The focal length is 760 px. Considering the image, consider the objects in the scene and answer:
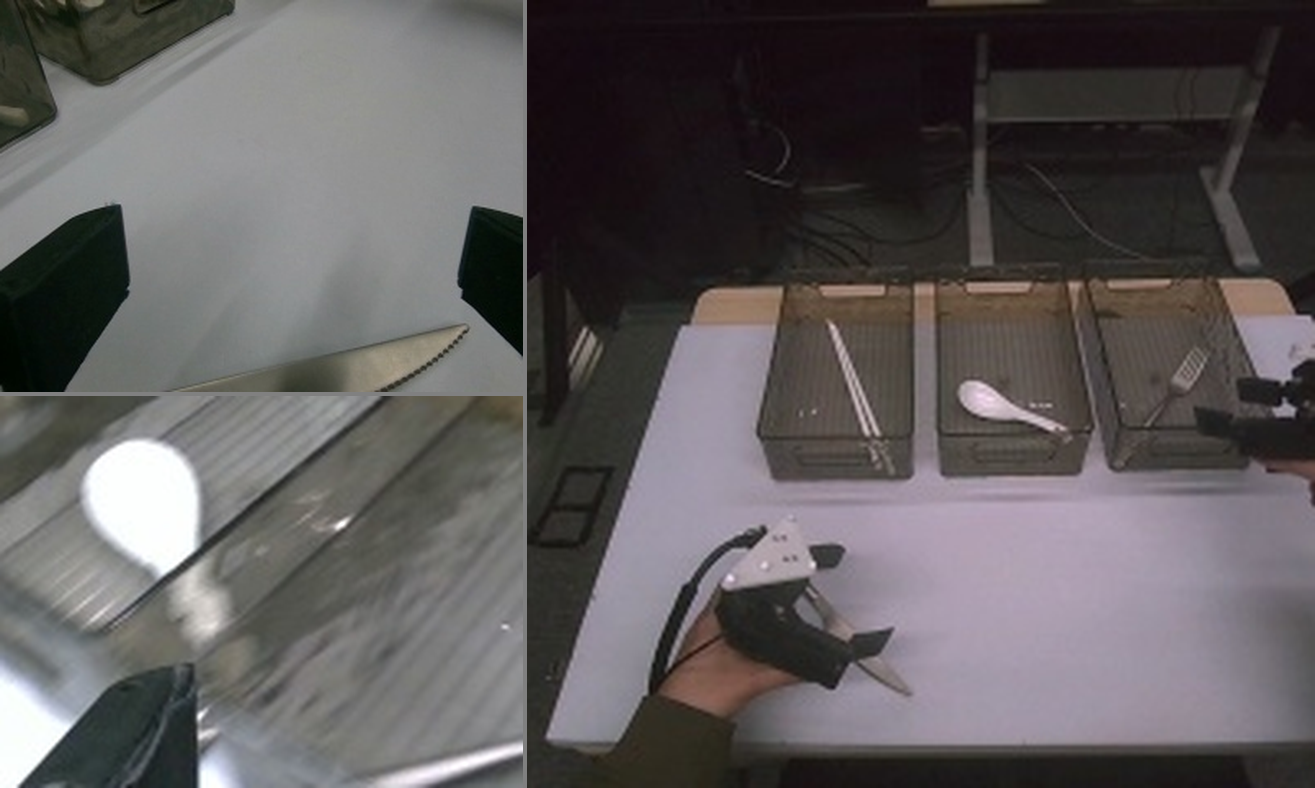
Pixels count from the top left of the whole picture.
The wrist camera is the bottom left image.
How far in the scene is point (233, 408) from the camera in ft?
1.33

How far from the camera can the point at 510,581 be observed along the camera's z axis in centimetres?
29.0

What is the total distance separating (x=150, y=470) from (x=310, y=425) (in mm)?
89

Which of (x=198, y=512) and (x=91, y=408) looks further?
(x=91, y=408)

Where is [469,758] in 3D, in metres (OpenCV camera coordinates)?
(0.067, 0.053, 0.233)

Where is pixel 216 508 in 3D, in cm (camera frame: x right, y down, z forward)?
(-1.9, -3.7, 34.9)

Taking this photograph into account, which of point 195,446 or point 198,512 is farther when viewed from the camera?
point 195,446

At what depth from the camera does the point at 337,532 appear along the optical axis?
0.23m

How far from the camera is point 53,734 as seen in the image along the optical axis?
0.27 metres

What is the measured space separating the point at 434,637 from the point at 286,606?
0.218ft

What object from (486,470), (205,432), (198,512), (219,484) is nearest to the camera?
(486,470)

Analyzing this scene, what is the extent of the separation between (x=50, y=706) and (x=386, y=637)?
126 mm

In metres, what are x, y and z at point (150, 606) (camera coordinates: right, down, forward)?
(-0.029, 0.004, 0.208)

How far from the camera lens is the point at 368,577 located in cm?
25.3

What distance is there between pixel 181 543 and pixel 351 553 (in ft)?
0.33

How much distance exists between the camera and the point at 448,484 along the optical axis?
26.4 cm

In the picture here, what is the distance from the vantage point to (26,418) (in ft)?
1.20

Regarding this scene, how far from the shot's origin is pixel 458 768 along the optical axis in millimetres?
232

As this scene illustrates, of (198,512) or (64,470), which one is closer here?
(198,512)

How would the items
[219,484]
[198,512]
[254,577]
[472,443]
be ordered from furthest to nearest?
[219,484] > [198,512] > [472,443] > [254,577]

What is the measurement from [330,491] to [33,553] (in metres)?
0.16

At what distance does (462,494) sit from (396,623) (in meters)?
0.05

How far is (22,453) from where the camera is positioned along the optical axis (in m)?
0.37
